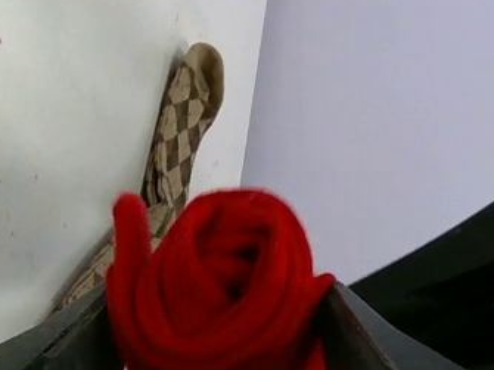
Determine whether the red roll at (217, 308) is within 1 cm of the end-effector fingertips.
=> No.
